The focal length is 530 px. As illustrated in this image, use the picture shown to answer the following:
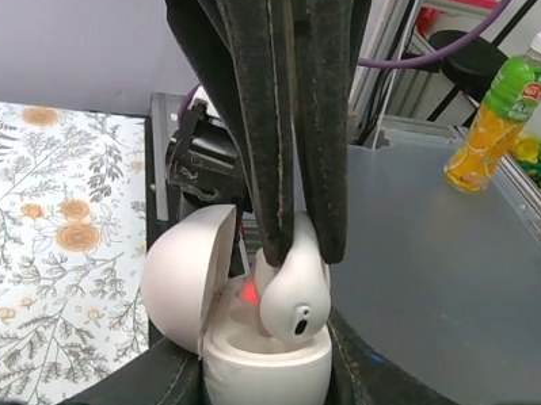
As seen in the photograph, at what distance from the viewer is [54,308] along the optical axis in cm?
43.7

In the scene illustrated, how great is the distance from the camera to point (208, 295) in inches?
3.85

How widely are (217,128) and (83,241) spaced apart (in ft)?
0.583

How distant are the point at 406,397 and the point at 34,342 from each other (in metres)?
0.395

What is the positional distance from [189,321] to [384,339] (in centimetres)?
43.9

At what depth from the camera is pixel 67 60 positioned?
685 mm

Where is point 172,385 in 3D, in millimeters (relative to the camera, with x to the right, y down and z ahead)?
(-16, 30, 84)

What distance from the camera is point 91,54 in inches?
27.09

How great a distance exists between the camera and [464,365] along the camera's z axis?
19.66 inches

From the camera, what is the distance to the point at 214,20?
0.383ft

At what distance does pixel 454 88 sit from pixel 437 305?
1.621 metres

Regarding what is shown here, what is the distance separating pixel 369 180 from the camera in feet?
2.364

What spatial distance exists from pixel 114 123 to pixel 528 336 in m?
0.542

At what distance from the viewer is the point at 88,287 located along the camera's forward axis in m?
0.461

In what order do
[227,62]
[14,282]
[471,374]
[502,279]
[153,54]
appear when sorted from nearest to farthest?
[227,62] < [14,282] < [471,374] < [502,279] < [153,54]

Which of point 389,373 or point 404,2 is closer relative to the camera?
point 389,373

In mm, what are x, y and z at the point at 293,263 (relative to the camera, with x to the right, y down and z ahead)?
(4, 11, 95)

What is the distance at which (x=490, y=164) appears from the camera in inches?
28.58

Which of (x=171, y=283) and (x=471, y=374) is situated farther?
(x=471, y=374)

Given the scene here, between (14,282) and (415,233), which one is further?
(415,233)

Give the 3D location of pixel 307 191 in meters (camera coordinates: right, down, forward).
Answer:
(0.007, -0.002, 0.095)

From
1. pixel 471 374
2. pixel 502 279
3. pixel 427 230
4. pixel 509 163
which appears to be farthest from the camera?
pixel 509 163

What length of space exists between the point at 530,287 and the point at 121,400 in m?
0.643
